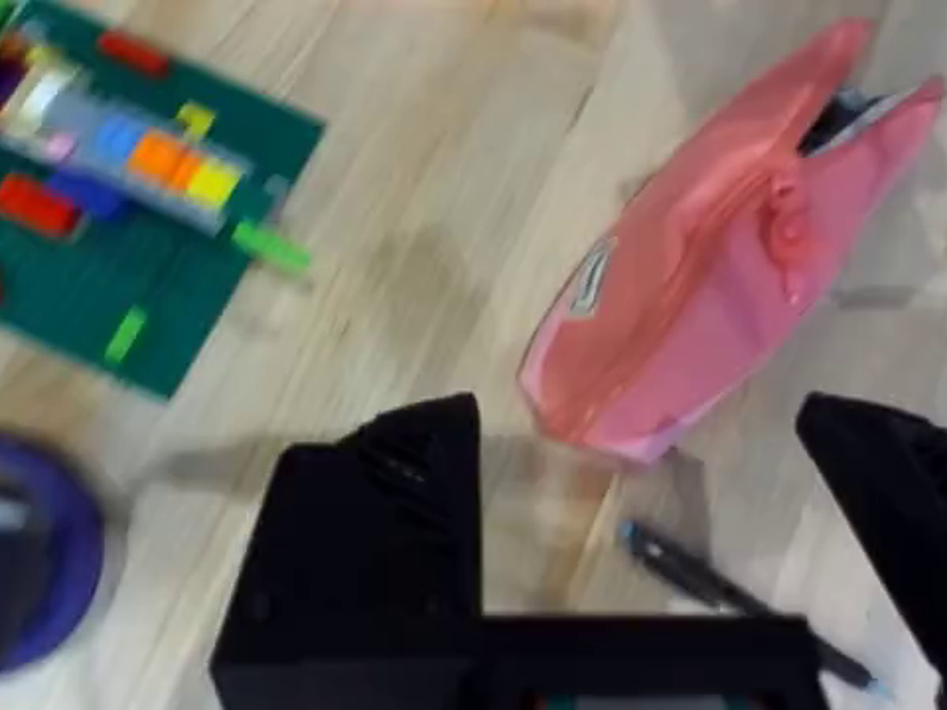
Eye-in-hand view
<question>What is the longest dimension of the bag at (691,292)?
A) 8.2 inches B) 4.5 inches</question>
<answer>A</answer>
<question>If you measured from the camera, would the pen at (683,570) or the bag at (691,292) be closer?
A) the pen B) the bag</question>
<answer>B</answer>
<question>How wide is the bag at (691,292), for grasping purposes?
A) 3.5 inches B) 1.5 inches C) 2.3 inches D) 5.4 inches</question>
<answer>A</answer>
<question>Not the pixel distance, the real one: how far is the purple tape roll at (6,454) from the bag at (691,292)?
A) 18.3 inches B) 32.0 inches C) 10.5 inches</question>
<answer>C</answer>
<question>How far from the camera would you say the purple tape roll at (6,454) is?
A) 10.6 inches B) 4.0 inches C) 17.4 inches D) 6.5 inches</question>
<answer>A</answer>
